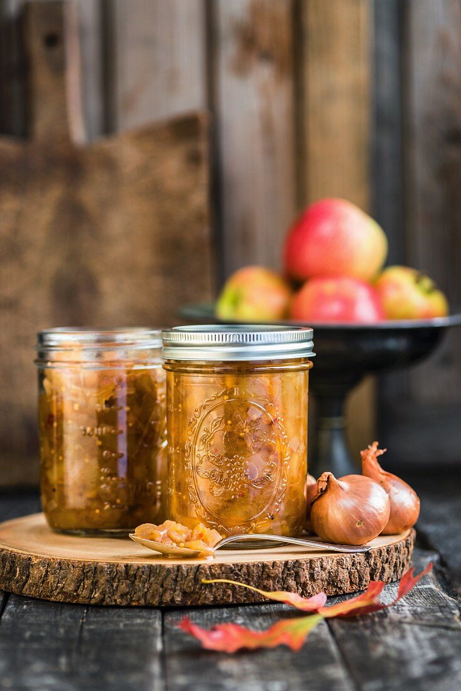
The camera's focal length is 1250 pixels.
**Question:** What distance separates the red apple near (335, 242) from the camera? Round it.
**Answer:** approx. 99cm

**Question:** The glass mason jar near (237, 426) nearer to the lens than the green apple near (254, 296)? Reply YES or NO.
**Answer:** YES

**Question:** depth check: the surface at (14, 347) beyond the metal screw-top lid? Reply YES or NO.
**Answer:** YES

